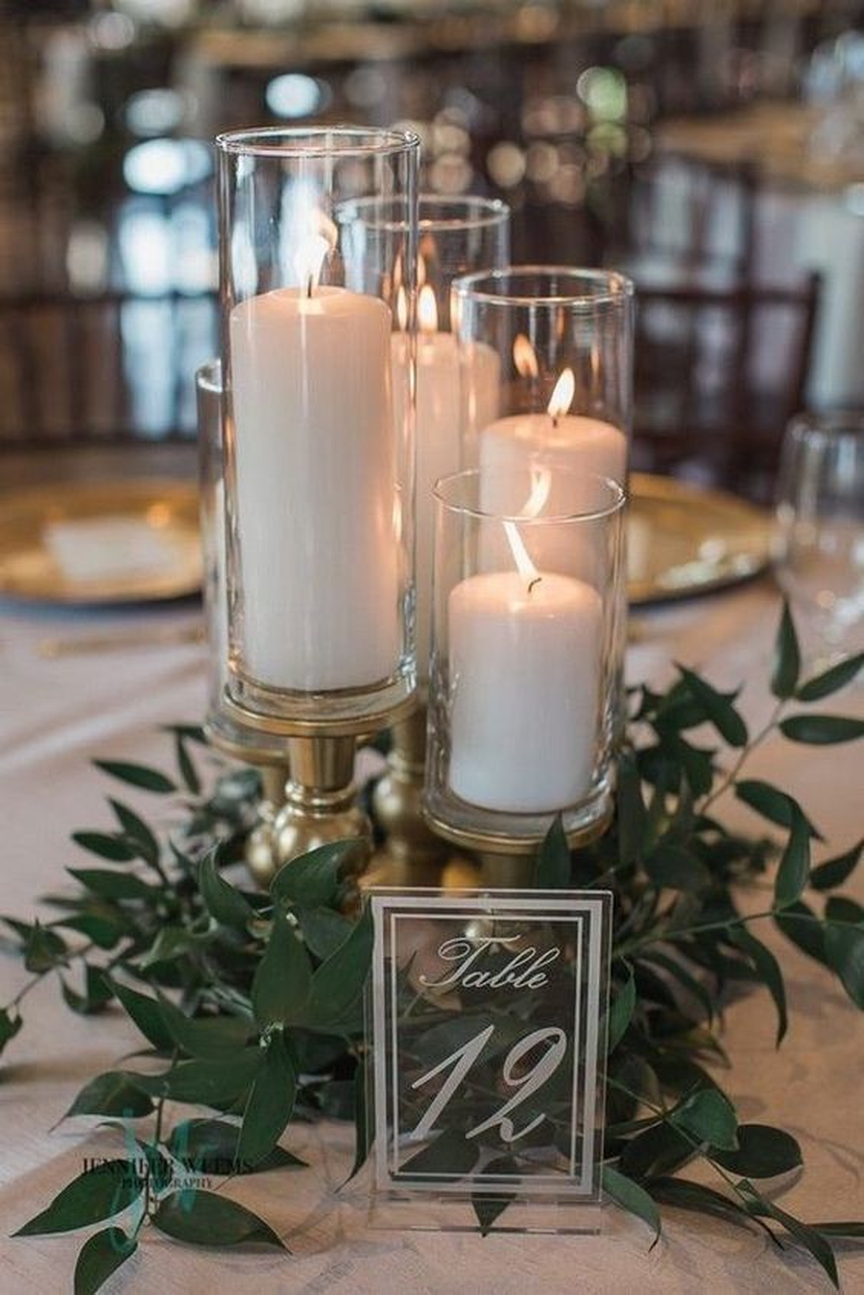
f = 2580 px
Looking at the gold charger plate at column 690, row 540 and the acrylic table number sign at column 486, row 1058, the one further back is the gold charger plate.
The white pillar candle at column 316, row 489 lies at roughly 1.18 m from the camera.
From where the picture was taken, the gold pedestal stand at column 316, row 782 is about 1.28 m away.
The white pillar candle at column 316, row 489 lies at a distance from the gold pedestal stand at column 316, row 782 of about 0.17 m.
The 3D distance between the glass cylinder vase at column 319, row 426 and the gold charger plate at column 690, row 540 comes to 0.94 m.
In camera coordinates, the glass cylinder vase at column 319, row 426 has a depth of 1.16 m.
